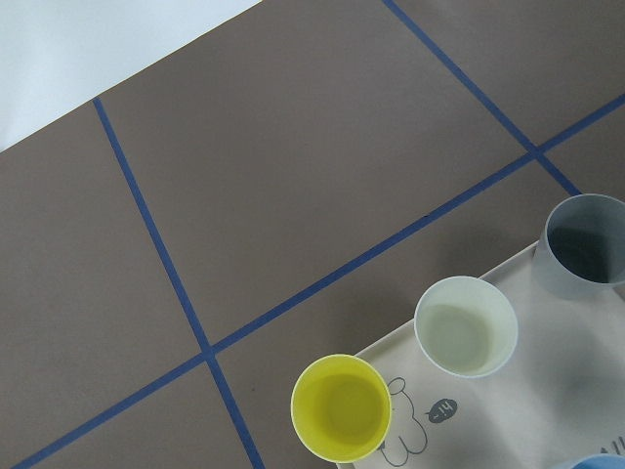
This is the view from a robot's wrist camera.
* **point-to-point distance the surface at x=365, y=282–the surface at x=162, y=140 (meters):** 0.319
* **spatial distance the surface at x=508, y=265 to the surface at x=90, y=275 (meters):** 0.452
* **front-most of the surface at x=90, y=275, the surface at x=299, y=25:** surface at x=90, y=275
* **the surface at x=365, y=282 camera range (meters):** 0.461
